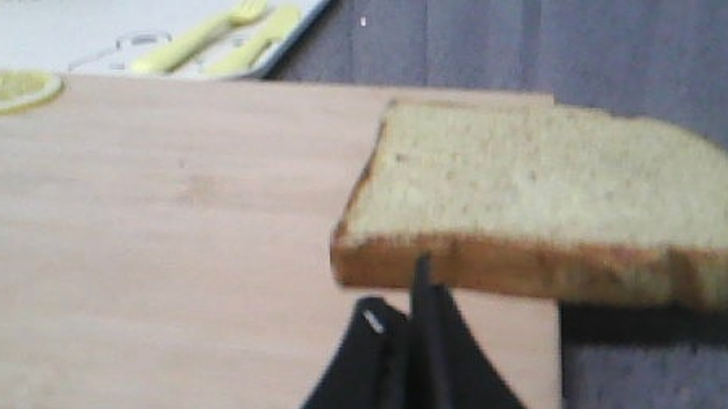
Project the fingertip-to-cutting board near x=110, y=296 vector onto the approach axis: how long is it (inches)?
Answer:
5.0
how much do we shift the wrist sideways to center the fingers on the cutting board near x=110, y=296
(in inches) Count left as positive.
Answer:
+3.7
